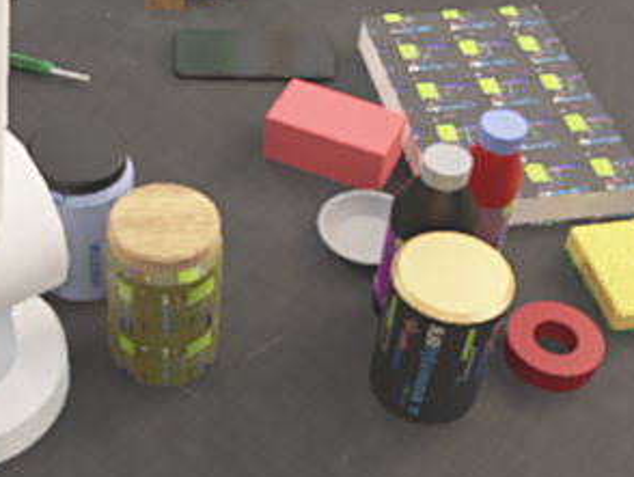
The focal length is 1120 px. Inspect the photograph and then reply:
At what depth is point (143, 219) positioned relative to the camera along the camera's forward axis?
663mm

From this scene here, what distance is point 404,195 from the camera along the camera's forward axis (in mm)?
727

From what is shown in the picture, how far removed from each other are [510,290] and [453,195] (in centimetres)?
7.5

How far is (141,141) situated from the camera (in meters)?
0.901

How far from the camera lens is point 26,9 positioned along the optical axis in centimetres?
101.5

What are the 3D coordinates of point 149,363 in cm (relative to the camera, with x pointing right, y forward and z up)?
(-10.7, 70.5, -8.0)

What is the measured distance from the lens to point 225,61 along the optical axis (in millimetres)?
975

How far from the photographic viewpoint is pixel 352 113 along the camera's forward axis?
0.886m

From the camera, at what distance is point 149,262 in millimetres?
644

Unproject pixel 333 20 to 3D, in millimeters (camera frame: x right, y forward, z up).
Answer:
(15, 1050, 202)

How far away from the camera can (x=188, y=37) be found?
0.994 meters
